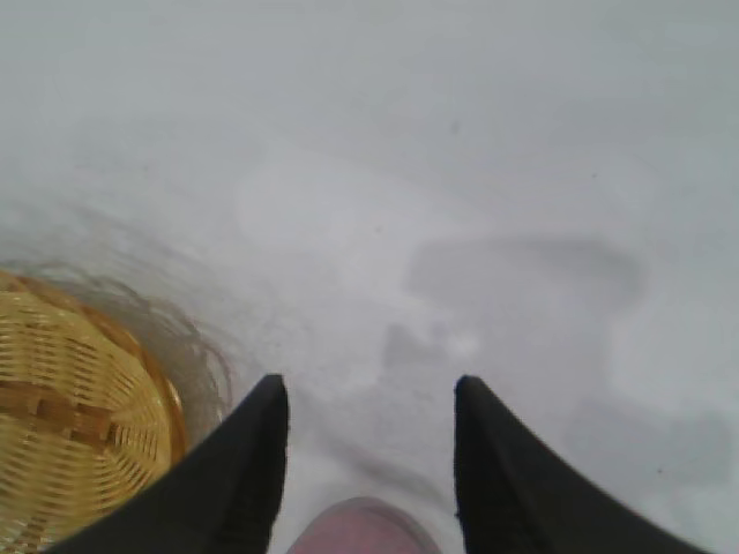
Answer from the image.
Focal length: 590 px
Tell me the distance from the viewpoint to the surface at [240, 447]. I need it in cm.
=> 9.0 centimetres.
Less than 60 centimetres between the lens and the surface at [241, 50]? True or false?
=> True.
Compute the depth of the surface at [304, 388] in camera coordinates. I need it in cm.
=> 24.3 centimetres.
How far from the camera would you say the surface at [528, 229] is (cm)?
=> 23.0 centimetres.
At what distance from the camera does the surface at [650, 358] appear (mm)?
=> 212 millimetres.
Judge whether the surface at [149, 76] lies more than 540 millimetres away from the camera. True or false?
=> False.
